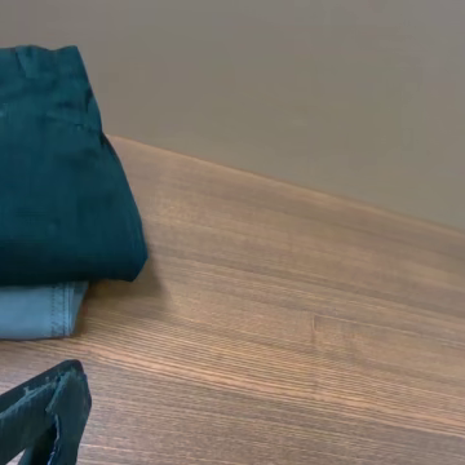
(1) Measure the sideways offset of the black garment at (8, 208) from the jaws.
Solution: left: 0.18 meters
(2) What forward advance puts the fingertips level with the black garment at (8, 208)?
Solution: ~0.17 meters
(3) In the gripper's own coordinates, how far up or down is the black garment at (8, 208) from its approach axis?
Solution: down: 0.03 meters
